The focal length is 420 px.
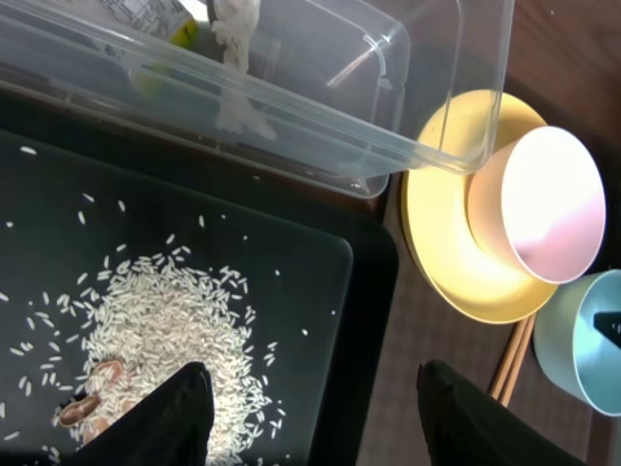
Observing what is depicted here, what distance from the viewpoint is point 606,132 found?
1.404 feet

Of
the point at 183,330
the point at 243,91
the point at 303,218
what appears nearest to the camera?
the point at 243,91

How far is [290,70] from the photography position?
28.1 centimetres

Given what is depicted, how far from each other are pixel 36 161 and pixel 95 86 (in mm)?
50

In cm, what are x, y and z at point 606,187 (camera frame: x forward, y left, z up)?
(42.0, -29.9, 4.6)

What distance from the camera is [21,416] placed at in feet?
0.69

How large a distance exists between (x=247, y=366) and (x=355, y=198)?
0.13 meters

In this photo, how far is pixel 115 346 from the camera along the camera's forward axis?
0.23 m

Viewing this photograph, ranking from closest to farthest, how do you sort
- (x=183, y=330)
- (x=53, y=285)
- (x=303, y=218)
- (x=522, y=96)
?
1. (x=53, y=285)
2. (x=183, y=330)
3. (x=303, y=218)
4. (x=522, y=96)

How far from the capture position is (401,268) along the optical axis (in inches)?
12.31

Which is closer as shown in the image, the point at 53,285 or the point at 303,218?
the point at 53,285

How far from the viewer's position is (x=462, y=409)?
7.0 centimetres

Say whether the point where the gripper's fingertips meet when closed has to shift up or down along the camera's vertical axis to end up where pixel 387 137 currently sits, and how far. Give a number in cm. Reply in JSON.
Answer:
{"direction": "up", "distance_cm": 7.7}

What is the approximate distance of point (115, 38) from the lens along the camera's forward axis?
0.484 ft

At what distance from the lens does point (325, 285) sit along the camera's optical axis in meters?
0.29

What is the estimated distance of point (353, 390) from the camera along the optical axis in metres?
0.27

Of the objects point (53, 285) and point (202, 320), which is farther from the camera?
point (202, 320)

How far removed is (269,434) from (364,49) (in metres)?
0.27

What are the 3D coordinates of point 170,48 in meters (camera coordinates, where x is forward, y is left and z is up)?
(0.152, 0.051, 0.067)

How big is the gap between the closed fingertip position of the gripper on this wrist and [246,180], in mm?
168

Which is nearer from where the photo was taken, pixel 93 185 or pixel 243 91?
pixel 243 91

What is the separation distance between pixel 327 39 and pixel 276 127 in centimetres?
10.8

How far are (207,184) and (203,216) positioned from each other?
20mm

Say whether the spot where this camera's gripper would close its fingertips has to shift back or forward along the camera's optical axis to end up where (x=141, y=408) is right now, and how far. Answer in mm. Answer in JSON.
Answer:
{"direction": "back", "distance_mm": 25}

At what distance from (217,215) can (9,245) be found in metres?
0.11

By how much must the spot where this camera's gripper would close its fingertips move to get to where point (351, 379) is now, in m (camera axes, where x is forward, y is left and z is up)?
(0.177, -0.027, -0.061)

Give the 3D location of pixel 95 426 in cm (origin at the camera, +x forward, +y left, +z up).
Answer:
(22.3, 11.5, -10.3)
